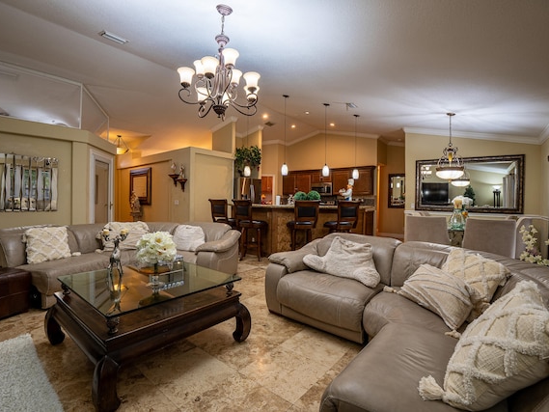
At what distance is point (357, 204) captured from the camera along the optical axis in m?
4.88

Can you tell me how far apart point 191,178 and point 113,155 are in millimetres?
1877

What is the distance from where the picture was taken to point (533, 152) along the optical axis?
5.39 metres

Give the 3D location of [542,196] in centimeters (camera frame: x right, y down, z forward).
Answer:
(480, -17, 509)

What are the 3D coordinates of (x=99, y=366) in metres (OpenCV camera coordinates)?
(-0.98, 0.90, 1.48)

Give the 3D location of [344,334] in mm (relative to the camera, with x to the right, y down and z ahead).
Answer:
(581, 1069, 2287)

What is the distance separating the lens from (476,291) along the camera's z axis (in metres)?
1.89

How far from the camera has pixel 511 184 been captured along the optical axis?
5.61 meters

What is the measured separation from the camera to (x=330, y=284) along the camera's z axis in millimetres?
2477

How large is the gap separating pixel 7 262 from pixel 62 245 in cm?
52

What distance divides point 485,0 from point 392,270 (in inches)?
88.7

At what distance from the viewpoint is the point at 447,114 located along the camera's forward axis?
4.92 m

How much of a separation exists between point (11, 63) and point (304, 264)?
17.5ft

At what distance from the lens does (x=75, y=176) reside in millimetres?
4783

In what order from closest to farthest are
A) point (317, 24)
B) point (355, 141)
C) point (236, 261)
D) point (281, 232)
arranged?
point (317, 24)
point (236, 261)
point (281, 232)
point (355, 141)

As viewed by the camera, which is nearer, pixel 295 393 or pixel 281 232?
pixel 295 393

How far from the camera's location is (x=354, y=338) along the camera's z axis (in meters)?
2.24

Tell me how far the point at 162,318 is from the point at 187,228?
7.94 feet

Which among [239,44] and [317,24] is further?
[239,44]

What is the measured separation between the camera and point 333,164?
8.80m

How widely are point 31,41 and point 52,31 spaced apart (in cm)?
49

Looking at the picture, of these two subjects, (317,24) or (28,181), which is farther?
(28,181)

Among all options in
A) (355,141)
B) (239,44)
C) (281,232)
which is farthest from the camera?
(355,141)
